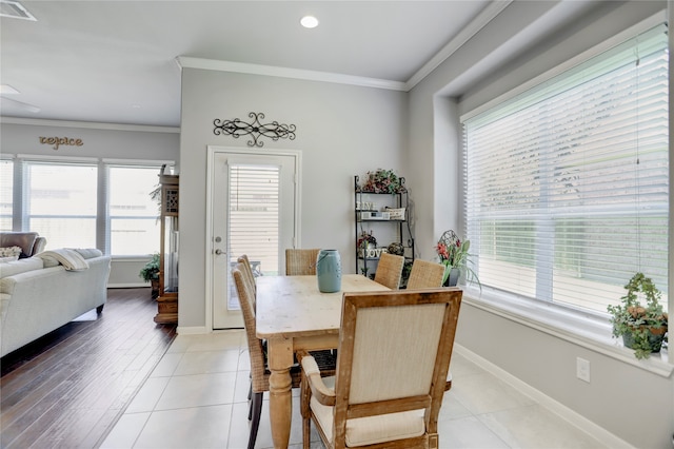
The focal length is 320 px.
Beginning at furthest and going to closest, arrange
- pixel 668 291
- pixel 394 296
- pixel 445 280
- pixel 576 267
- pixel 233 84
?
pixel 233 84, pixel 445 280, pixel 576 267, pixel 668 291, pixel 394 296

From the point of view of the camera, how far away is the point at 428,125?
11.8ft

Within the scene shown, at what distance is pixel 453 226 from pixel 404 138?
1.31 meters

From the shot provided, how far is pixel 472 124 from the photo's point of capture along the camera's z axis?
3.31m

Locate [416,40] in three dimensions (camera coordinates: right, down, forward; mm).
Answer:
(767, -1773, 3098)

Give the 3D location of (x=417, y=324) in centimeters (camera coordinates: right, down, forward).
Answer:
(27, 33, 108)

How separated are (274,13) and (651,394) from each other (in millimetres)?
3524

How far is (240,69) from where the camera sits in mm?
3588

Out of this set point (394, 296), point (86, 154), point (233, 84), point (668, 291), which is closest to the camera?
point (394, 296)

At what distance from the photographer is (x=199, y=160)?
353cm

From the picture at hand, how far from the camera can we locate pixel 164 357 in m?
2.88

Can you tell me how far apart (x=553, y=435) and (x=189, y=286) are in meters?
3.36

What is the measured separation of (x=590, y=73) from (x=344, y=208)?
250 centimetres

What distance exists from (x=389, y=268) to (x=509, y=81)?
1921 millimetres

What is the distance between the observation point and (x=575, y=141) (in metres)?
2.21

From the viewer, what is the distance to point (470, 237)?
132 inches

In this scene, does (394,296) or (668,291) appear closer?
(394,296)

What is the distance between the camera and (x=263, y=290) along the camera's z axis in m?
2.23

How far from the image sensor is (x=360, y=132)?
3.95 meters

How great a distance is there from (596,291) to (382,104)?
2954 mm

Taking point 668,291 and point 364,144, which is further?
point 364,144

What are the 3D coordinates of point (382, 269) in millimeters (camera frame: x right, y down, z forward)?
(385, 376, 2701)
